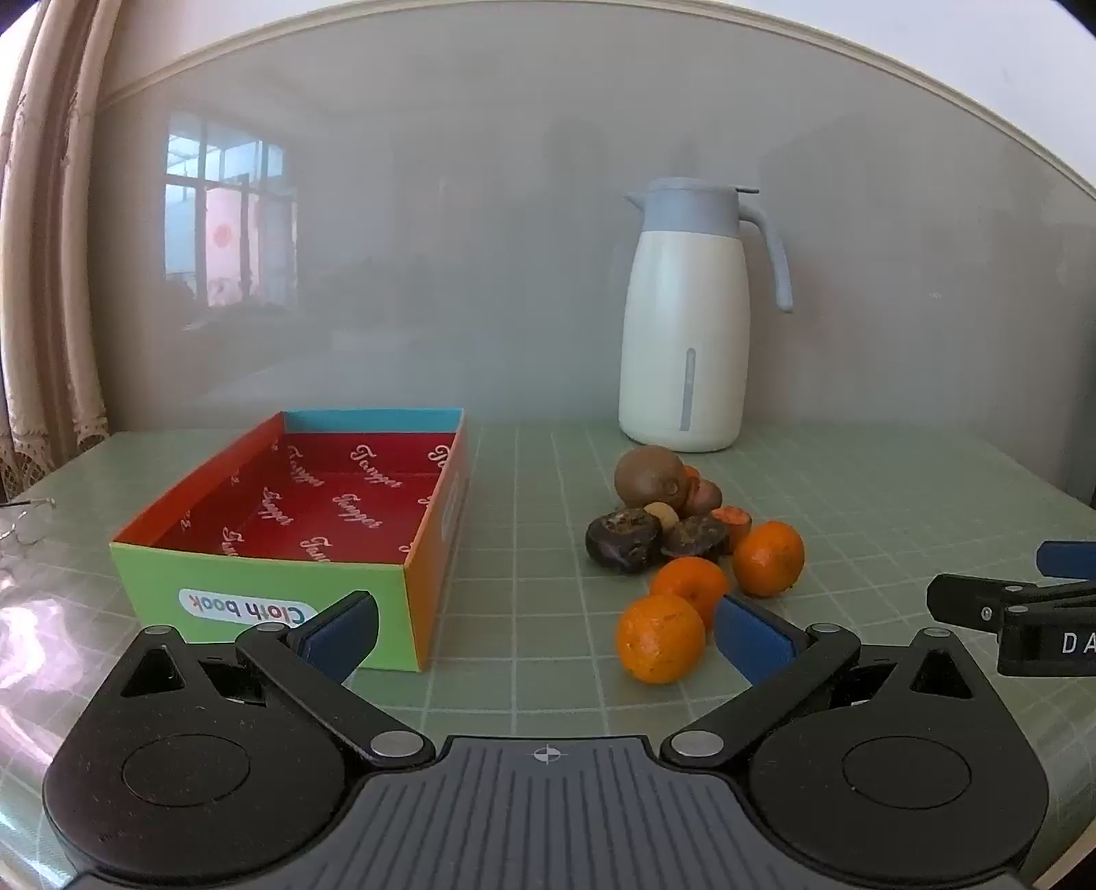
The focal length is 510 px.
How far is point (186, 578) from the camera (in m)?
0.19
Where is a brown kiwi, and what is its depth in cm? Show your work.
Pixel: (649, 474)
Edges: (614, 474), (687, 479)
Size in the image = √((687 − 614)² + (479 − 474)²) = 73 px
Actual size ≈ 5.0 cm
Distance = focal length × actual size / size in the image = 510 × 5.0 / 73 = 34.9 cm
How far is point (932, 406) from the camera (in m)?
0.59
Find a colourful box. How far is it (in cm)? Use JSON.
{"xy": [314, 508], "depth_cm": 35.4}
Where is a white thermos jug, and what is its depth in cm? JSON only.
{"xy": [686, 313], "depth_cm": 43.6}
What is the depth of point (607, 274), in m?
0.54
